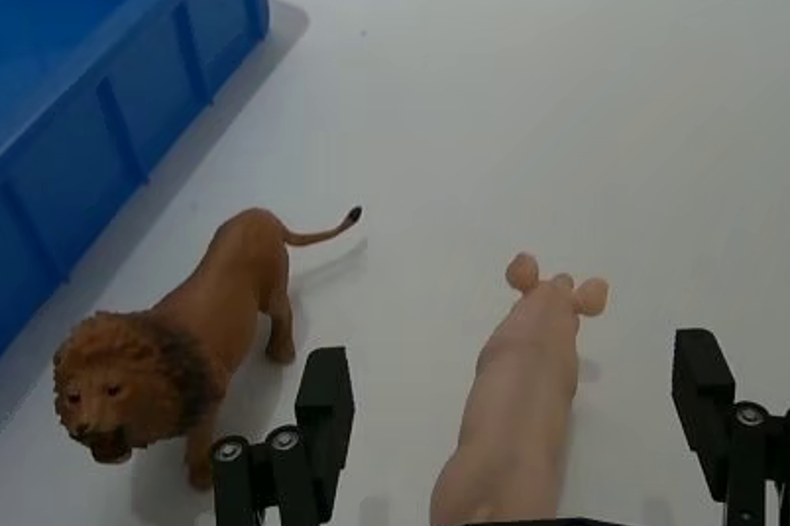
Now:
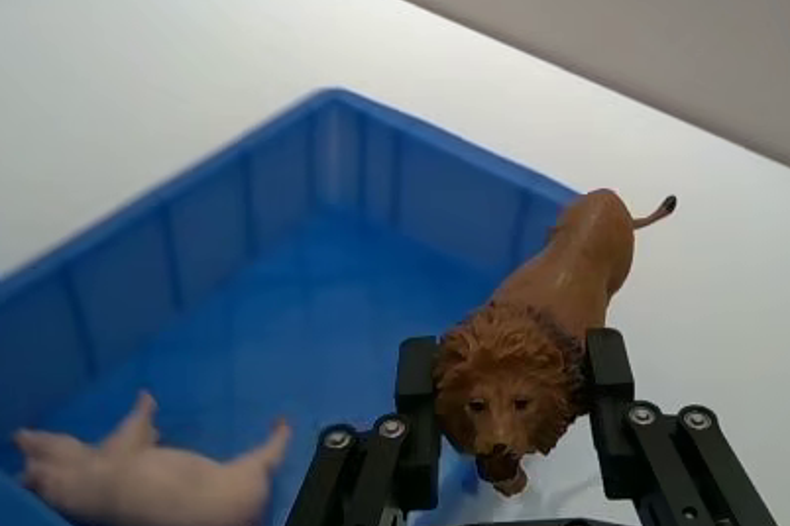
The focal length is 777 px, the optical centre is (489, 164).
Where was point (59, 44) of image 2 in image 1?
out of view
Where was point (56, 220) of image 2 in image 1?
out of view
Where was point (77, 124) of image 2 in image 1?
out of view
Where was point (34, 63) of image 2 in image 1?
out of view
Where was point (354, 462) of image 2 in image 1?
on the gripper
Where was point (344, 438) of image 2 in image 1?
on the gripper
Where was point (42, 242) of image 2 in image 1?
out of view
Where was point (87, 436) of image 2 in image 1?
out of view
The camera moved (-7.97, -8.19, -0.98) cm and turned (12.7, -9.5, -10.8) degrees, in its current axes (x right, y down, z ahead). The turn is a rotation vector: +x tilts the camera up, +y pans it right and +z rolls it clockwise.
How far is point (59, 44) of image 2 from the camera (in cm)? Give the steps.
Same point in image 1: out of view, so can't triangulate
Estimated depth ≈ 54.3 cm
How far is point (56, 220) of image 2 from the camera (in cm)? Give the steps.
Same point in image 1: out of view, so can't triangulate
Estimated depth ≈ 41.3 cm
